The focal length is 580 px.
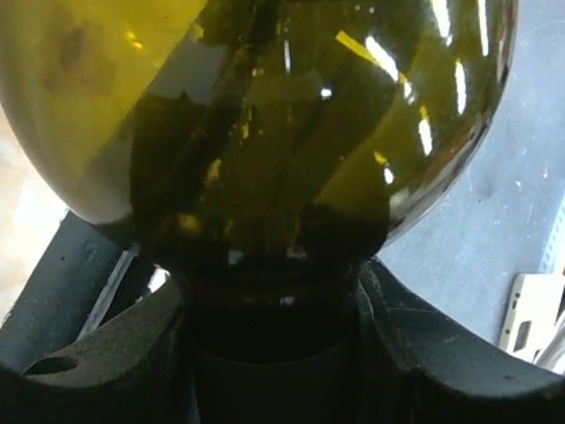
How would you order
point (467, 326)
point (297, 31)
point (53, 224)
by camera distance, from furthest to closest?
point (467, 326), point (53, 224), point (297, 31)

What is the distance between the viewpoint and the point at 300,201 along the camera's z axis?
67 millimetres

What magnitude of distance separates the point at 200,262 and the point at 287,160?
0.02 metres

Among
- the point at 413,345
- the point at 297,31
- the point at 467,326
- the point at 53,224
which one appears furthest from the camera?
the point at 467,326

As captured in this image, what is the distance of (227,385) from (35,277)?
10.5cm

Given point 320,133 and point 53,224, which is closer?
point 320,133

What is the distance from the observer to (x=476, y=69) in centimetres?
7.0

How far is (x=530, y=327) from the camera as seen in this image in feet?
1.89

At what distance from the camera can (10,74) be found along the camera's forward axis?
64 mm

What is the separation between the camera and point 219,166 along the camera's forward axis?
62 millimetres

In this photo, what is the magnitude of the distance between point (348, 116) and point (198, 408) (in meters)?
0.06

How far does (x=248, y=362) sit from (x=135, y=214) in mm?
32

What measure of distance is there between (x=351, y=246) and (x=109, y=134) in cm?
3.4

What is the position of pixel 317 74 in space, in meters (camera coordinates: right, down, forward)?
(0.004, -0.014, 0.060)

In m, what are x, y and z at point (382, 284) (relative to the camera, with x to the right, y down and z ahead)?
(0.019, 0.014, 0.112)

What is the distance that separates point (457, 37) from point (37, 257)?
0.14 metres

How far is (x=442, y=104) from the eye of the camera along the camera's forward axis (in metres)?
0.07

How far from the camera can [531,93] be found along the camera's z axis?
0.46 meters

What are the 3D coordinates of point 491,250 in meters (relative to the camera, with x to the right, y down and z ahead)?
(0.164, 0.030, 0.460)

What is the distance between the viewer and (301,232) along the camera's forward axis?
0.227 ft

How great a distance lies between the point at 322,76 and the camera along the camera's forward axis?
60mm

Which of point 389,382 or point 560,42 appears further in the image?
point 560,42

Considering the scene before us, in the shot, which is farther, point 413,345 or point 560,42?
point 560,42
